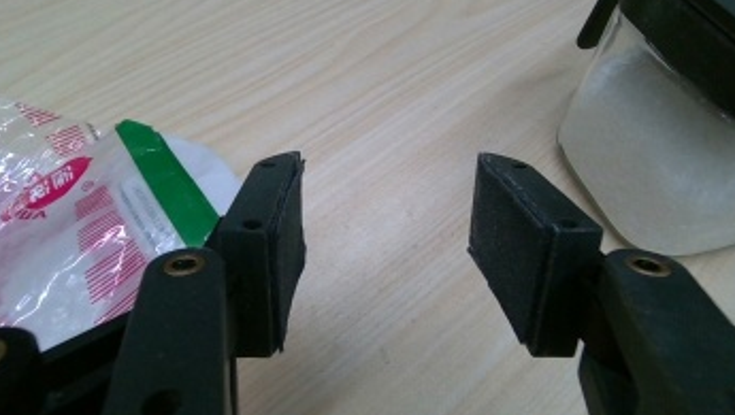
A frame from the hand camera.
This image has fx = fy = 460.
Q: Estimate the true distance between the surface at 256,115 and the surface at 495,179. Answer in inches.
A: 6 in or so.
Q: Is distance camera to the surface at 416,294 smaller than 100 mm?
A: Nope.
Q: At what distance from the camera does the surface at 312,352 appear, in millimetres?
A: The surface at 312,352 sits about 151 mm away.
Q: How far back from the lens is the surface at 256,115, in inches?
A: It's about 8 in away.
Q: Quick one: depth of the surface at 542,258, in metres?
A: 0.08 m, roughly.
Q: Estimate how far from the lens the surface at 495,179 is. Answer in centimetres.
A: Around 10 cm.
